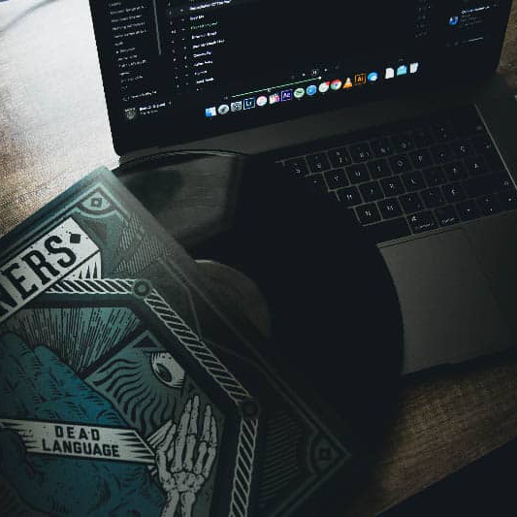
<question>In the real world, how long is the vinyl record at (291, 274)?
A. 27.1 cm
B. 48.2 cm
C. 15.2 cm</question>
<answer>A</answer>
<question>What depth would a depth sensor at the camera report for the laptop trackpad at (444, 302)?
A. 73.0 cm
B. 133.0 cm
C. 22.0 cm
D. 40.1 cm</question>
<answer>A</answer>
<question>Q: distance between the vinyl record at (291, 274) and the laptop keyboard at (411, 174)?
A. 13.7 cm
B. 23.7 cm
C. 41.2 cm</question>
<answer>A</answer>
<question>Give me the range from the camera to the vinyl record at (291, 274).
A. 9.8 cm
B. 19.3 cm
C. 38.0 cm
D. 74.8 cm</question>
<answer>D</answer>
